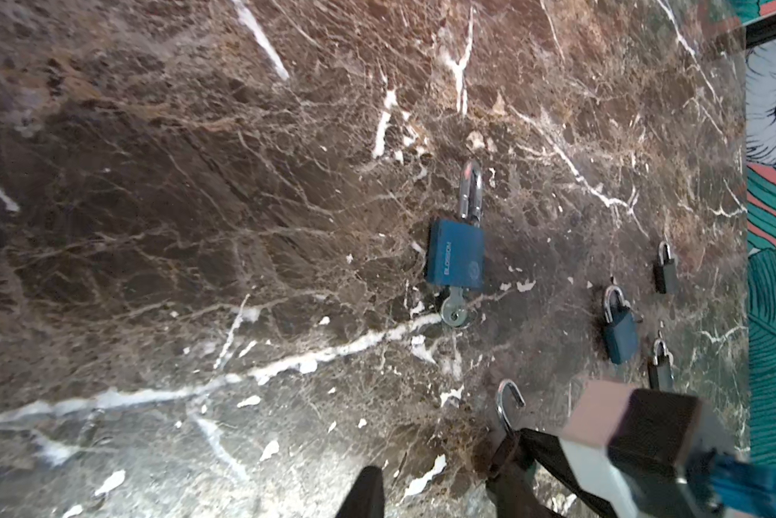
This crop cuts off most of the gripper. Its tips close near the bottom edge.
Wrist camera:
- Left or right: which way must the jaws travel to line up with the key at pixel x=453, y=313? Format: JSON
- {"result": "right"}
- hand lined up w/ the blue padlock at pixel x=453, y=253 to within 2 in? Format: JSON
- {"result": true}
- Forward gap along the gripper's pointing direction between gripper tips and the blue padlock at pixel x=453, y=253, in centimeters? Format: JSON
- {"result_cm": 14.5}
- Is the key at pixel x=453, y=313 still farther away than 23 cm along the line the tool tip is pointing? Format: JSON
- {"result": false}
